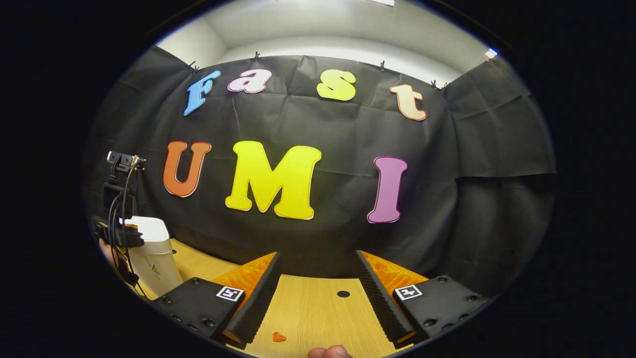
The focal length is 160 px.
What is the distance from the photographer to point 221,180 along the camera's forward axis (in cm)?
56.9

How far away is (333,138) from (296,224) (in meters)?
0.403

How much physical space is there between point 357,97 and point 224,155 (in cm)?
68.5

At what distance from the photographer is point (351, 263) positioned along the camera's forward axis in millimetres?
610

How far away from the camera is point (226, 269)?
533mm

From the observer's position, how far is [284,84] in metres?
0.637

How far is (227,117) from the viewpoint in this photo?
1.935 feet

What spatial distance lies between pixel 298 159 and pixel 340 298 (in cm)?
65.0

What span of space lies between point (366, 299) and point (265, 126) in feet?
3.005

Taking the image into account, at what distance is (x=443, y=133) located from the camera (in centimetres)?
66.0

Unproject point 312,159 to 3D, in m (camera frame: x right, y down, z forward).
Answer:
(-0.021, -0.104, 0.594)

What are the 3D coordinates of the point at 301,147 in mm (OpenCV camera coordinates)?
(-66, -158, 598)

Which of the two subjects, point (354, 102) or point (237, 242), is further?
point (354, 102)

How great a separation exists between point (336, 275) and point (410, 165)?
2.155 ft

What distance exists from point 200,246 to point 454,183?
137.8 cm

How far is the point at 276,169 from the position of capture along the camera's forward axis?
58.3 centimetres

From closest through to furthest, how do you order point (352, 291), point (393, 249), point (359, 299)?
point (359, 299), point (352, 291), point (393, 249)

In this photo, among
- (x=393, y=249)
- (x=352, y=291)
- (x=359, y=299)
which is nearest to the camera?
(x=359, y=299)

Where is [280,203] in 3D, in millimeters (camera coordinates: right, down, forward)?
(-139, 81, 574)

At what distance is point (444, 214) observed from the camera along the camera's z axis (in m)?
0.615

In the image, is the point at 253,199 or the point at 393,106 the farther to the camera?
the point at 393,106

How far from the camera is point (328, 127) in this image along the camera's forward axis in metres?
0.619

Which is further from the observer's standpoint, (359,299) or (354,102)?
(354,102)
